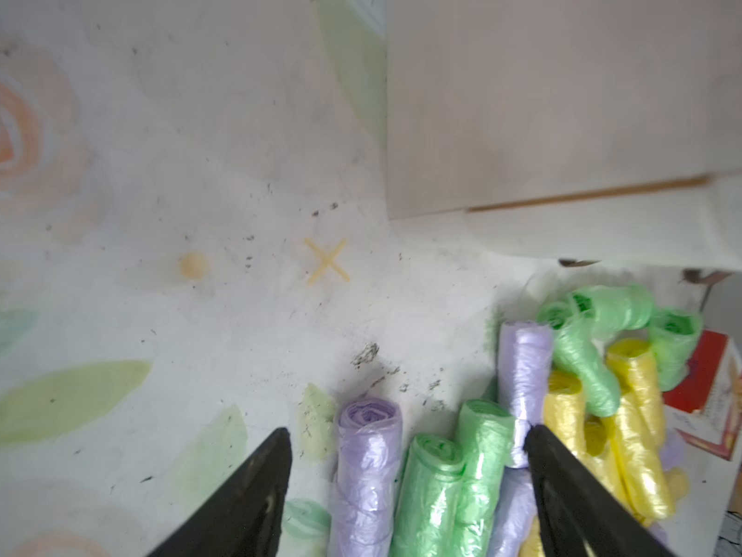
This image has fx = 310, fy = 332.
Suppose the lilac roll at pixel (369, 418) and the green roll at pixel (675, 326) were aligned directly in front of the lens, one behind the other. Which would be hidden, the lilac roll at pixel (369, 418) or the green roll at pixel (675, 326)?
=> the green roll
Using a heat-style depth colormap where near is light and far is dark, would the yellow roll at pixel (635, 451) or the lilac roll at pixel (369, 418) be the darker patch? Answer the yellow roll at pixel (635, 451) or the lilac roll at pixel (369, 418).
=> the yellow roll
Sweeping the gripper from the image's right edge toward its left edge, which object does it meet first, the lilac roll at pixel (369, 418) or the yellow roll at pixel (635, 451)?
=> the yellow roll
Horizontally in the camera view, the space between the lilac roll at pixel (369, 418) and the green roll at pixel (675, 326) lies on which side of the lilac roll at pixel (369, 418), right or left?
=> right
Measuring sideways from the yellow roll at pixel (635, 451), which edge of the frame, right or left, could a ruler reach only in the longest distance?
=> left
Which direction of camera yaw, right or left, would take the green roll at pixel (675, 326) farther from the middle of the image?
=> left
